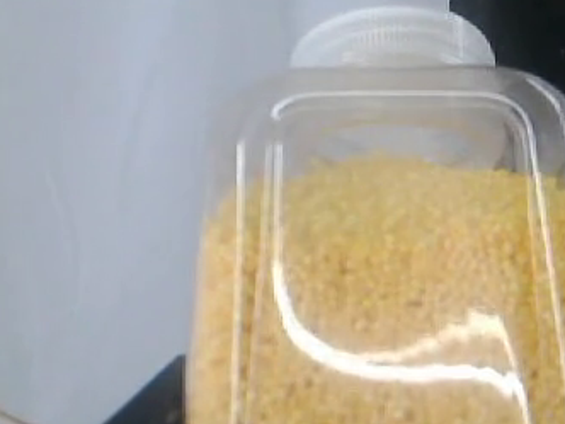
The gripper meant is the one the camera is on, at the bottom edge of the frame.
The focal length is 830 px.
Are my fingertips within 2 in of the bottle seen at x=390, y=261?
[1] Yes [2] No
1
